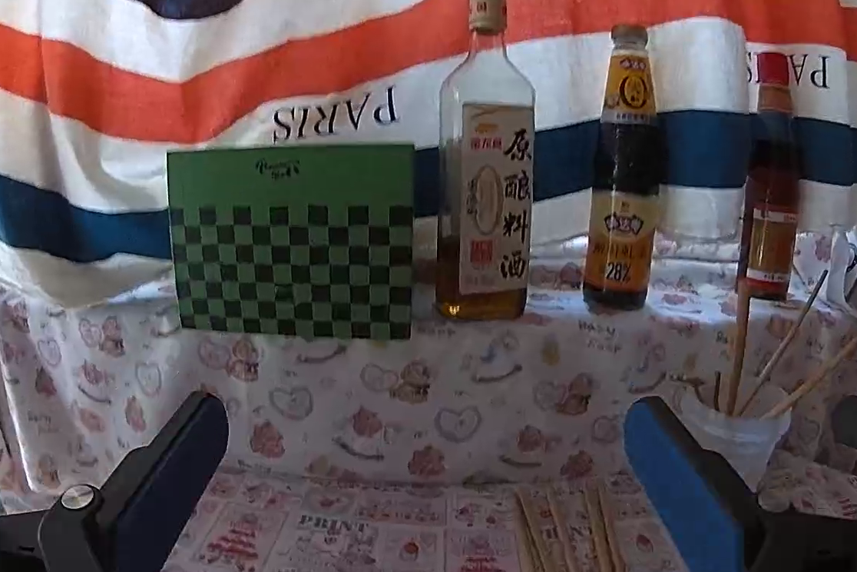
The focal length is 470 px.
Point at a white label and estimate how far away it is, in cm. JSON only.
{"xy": [499, 136], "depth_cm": 32.4}
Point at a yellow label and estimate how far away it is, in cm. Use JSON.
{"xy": [618, 237], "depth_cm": 36.4}
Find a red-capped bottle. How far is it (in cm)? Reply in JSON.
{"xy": [772, 192], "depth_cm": 36.9}
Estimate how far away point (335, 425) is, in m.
0.35
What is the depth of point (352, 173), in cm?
29.0
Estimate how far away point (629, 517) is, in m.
0.31
